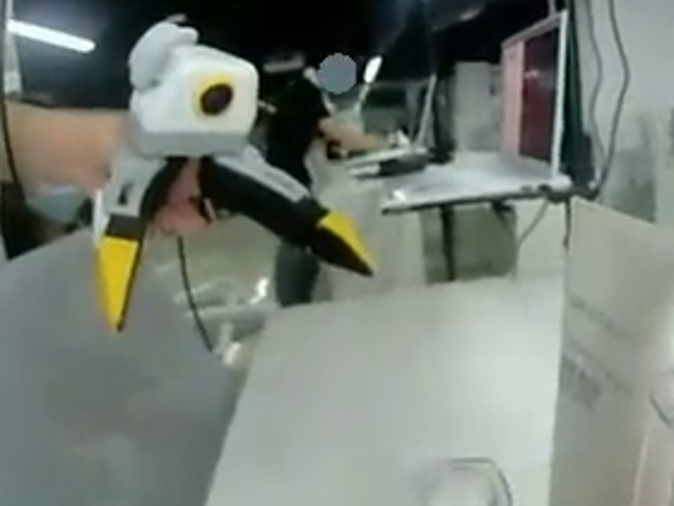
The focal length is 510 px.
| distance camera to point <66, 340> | 340 mm |
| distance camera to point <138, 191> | 284 mm |
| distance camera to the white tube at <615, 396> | 102 mm |
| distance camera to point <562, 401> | 131 mm |
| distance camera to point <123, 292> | 228 mm |
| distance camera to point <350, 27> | 4762 mm |
